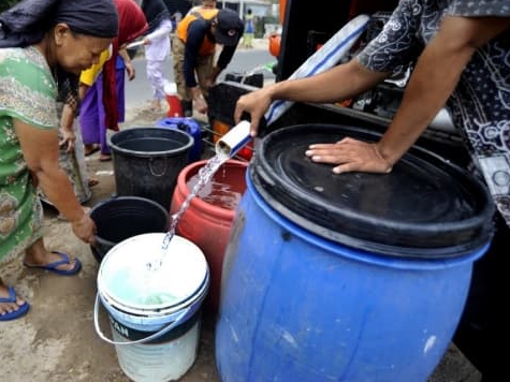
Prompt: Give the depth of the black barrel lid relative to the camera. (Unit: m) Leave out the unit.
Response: 0.900

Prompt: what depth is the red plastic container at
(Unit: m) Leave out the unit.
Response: 1.297

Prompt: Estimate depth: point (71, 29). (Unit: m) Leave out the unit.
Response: 1.128

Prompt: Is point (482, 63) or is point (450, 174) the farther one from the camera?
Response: point (450, 174)

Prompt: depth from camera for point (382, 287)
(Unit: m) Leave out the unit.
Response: 0.826

